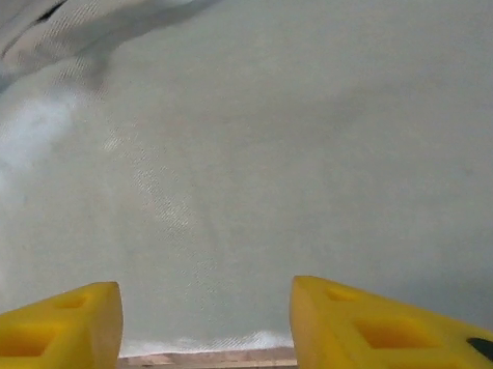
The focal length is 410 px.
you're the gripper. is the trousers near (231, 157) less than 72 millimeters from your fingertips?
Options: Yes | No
No
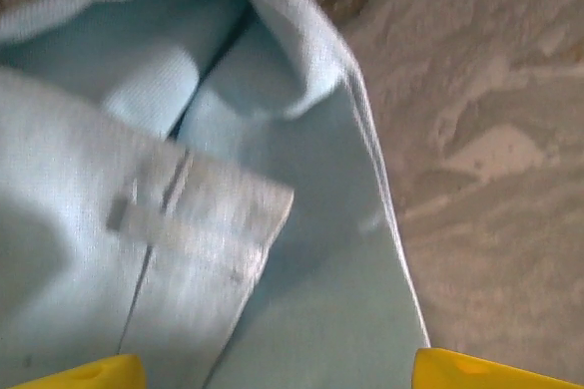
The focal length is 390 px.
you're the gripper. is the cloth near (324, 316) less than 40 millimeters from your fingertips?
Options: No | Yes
No
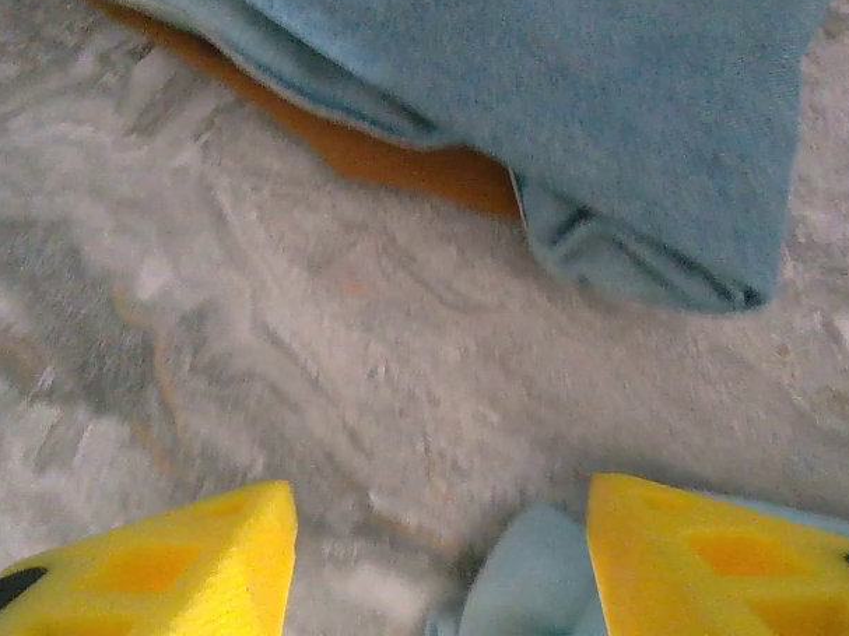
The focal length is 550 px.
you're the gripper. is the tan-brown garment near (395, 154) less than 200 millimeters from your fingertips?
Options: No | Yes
Yes
